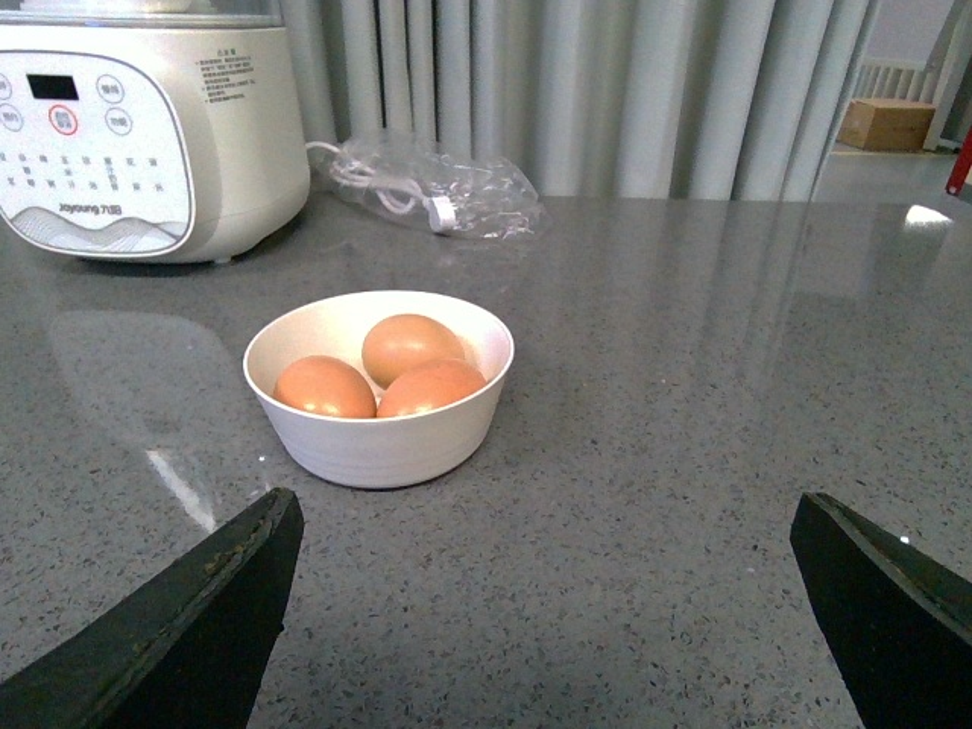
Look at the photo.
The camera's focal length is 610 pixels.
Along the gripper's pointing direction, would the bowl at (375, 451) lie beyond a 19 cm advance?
no
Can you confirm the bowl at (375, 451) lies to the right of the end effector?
no
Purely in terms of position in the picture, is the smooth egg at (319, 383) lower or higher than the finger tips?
higher
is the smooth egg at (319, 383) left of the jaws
yes
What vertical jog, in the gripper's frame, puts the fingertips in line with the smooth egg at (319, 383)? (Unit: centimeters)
down: 6.2 cm
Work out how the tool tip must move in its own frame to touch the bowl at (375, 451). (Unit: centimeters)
left: 5.1 cm, then down: 7.4 cm, then forward: 11.1 cm
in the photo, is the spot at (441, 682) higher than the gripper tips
no
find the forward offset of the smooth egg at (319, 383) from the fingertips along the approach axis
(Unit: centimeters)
~14.2 cm
